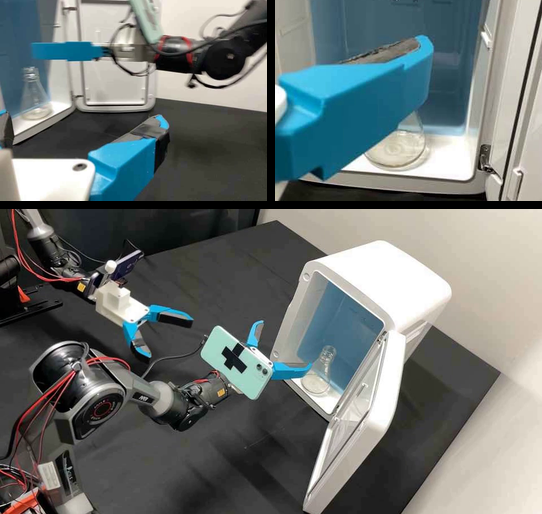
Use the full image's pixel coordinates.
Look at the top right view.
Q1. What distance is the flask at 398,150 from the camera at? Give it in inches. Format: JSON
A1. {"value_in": 15.3}

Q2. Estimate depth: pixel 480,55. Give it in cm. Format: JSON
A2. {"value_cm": 34.3}

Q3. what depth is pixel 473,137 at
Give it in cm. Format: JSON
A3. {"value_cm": 36.1}

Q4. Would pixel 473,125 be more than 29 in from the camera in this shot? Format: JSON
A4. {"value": false}

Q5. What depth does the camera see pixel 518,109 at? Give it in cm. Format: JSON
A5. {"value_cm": 27.7}

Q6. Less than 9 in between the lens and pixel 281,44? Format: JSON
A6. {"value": false}

